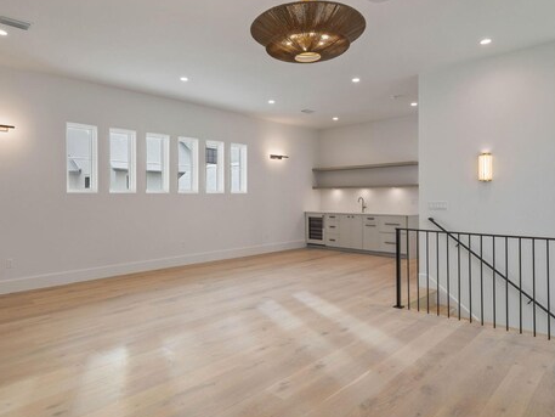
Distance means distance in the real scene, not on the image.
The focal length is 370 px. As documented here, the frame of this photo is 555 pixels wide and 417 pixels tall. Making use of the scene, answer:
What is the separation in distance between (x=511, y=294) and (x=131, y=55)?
603 cm

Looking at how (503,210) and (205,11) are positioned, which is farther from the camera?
(503,210)

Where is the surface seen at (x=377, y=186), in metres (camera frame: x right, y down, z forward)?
(2.49, -0.55, 9.05)

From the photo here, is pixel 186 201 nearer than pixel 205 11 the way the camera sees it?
No

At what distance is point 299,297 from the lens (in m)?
5.00

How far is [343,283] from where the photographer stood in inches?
226

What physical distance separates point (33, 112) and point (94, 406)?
16.1 feet

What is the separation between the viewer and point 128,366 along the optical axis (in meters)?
3.03

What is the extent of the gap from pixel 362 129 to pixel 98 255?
6.88m

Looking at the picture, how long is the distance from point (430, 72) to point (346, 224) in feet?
14.7

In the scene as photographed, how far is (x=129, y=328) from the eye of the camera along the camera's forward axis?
389 cm

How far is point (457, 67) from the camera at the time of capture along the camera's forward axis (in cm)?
525

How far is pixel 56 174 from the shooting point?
5841mm

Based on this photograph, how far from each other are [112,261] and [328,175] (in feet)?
20.2

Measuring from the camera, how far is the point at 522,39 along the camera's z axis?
4414 mm

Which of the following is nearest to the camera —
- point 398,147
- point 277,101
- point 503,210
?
point 503,210

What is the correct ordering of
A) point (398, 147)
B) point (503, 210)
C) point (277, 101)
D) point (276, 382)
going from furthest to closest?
point (398, 147) → point (277, 101) → point (503, 210) → point (276, 382)

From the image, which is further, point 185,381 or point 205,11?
point 205,11

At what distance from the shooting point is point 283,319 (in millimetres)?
4122

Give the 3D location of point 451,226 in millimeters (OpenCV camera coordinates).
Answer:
(2571, 265, 5375)

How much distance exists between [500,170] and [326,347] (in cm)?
352

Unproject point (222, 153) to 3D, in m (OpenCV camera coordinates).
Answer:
(-1.22, -1.23, 8.19)

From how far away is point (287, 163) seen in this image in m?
9.63
